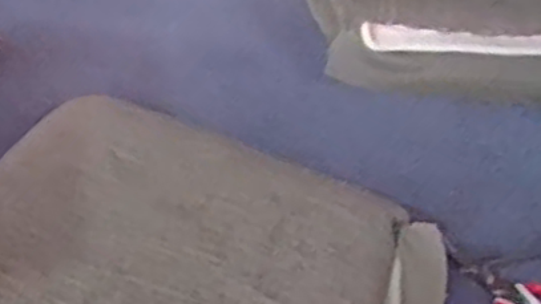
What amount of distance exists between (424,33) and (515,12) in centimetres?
12.4

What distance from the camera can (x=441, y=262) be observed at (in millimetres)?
784

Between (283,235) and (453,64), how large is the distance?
0.413 metres

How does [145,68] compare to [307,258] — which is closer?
[307,258]

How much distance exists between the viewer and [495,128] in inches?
42.68

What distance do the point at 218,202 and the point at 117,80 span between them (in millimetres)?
332

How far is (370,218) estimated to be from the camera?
78.3cm

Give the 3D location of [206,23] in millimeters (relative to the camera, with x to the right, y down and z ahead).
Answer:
(-87, -176, 1109)

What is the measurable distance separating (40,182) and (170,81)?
324mm

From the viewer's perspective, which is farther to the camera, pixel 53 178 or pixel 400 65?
pixel 400 65

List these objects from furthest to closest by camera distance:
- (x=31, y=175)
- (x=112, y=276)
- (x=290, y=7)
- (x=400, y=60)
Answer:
(x=290, y=7), (x=400, y=60), (x=31, y=175), (x=112, y=276)

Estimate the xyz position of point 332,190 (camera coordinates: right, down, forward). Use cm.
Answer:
(6.1, 3.8, 81.0)

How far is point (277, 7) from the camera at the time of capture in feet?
3.893

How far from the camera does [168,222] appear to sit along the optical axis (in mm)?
733

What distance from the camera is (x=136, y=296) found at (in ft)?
2.192

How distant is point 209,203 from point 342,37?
0.349 meters

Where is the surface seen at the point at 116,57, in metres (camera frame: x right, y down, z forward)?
(-0.195, -0.120, 1.024)

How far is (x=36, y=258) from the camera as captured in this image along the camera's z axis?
68.3 centimetres

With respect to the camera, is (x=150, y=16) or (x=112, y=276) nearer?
(x=112, y=276)

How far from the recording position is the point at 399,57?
1028 millimetres

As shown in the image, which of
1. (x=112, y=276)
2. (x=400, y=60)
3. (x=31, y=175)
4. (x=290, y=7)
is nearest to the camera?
(x=112, y=276)

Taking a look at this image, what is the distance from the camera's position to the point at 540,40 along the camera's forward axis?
1.057 metres

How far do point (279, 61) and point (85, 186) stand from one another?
410 millimetres
